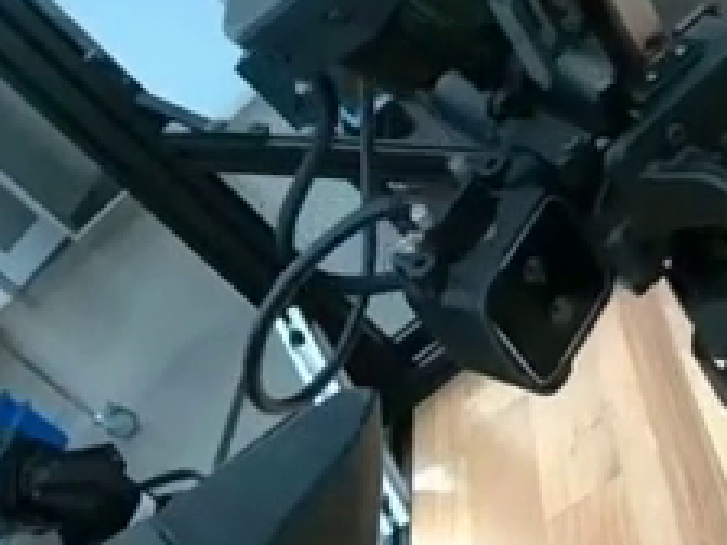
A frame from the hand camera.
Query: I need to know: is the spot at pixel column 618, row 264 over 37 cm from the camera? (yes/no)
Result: no
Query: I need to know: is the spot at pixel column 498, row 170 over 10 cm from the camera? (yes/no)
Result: yes
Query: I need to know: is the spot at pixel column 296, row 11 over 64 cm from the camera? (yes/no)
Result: no
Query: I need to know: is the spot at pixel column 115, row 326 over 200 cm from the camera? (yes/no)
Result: yes
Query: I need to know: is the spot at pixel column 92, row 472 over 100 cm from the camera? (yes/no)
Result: no
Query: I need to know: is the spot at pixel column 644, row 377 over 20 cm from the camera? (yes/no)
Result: yes
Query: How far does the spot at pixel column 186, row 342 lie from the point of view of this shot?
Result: 425.6 cm
